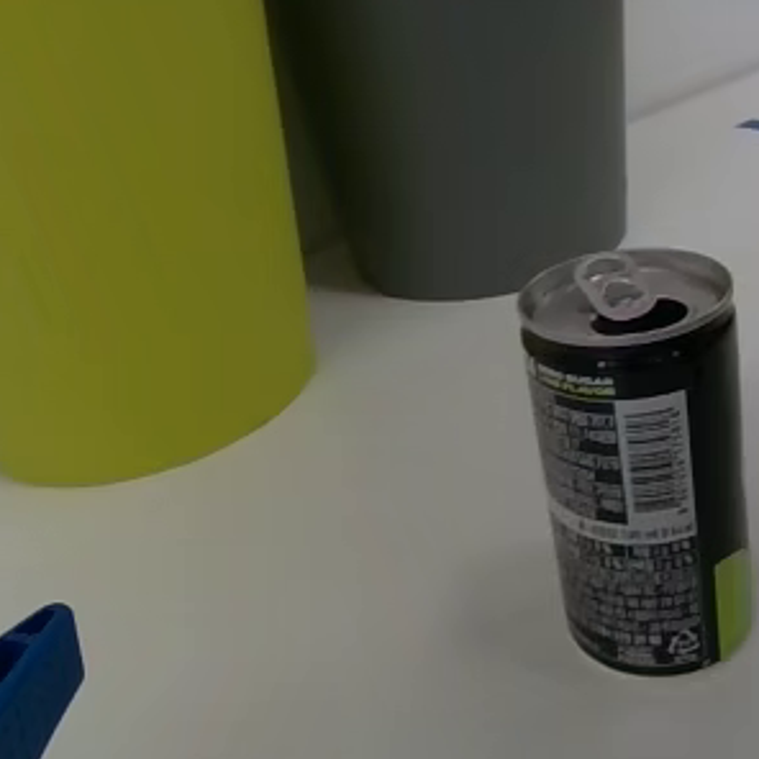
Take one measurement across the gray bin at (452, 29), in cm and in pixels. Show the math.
True span ~ 16.6 cm
Opposite edges: (290, 74), (622, 22)
Span in the image = sqrt((622 - 290)**2 + (74 - 22)**2) = 336 px
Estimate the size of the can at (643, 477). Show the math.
True span ~ 11.0 cm
Opposite edges: (621, 253), (663, 672)
Span in the image = sqrt((663 - 621)**2 + (672 - 253)**2) = 421 px
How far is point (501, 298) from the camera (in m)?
0.51
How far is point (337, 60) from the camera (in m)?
0.47
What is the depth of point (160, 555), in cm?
36.4
